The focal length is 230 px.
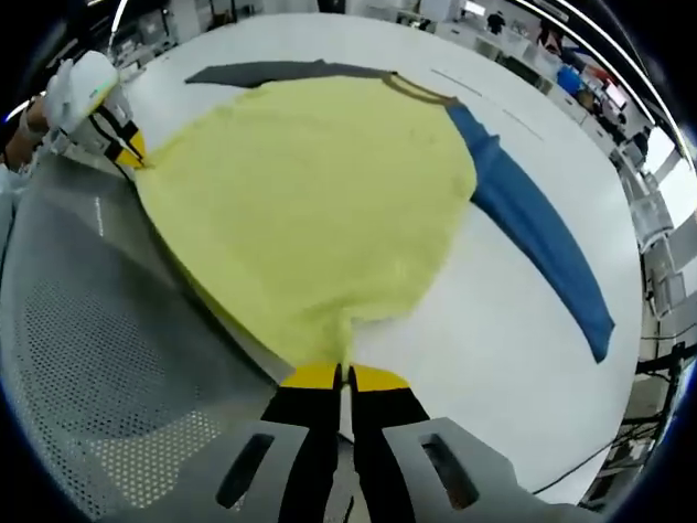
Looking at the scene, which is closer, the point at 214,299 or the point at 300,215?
the point at 214,299

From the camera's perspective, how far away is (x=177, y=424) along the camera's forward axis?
0.114 m

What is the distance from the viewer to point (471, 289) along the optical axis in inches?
6.80

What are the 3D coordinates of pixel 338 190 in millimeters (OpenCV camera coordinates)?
(-9, -63, 200)

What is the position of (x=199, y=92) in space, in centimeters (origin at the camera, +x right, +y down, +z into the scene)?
(-29.0, -33.2, 29.4)

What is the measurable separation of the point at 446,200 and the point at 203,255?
223 mm

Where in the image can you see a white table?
(515, 361)

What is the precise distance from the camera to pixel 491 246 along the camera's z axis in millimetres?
190

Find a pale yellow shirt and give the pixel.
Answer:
(317, 206)

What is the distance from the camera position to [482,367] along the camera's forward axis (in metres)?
0.148

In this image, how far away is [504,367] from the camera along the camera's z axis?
0.148m

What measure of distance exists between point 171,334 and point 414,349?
19.2cm

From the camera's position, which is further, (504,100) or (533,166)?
(504,100)

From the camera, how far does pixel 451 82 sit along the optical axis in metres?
0.341

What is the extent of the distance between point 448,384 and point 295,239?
162 mm

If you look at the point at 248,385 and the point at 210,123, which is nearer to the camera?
the point at 248,385

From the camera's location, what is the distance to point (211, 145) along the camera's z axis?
223 mm

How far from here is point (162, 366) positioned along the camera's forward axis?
0.434 ft

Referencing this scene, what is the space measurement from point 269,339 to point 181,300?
0.088 metres

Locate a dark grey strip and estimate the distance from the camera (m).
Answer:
[272,72], 0.309 m

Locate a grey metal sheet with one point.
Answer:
(107,361)
